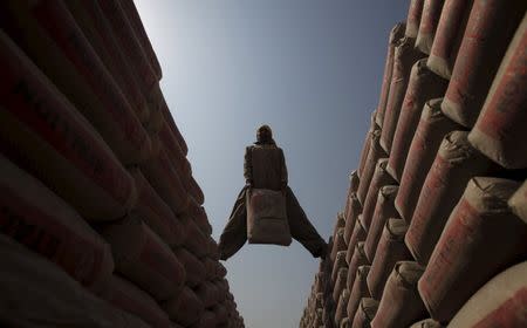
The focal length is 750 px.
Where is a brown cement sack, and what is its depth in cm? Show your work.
Pixel: (443, 191)
Opposite edges: (413, 257), (467, 132)
Size in pixels = √((467 − 413)² + (257 − 132)²) = 136 px
Physical size ≈ 63.7 cm
Distance = focal length × physical size ÷ size in pixels = 750 × 63.7 ÷ 136 = 351.3 cm
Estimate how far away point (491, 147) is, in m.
3.33
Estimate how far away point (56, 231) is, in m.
3.31
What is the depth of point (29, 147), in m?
3.30
